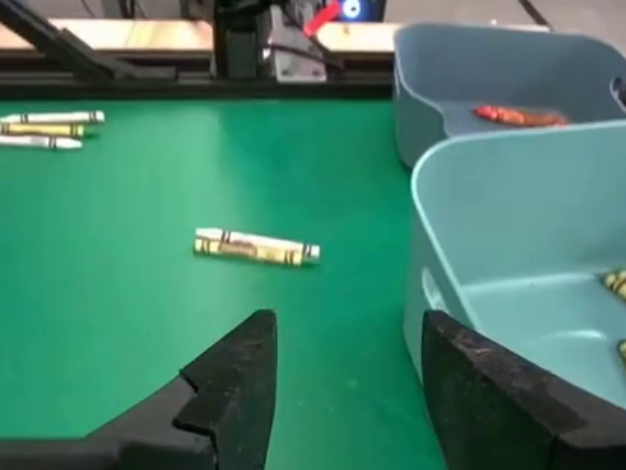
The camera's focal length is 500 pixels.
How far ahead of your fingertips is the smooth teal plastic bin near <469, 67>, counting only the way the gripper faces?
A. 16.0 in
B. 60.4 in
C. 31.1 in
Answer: A.
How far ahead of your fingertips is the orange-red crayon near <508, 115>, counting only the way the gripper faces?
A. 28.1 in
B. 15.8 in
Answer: B.
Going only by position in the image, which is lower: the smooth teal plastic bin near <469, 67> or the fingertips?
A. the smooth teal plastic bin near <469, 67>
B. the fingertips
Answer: B.
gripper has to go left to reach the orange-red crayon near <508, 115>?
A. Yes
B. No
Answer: B.
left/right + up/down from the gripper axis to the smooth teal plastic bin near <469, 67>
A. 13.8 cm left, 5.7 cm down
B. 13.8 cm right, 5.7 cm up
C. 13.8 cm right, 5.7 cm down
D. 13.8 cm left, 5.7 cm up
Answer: B.
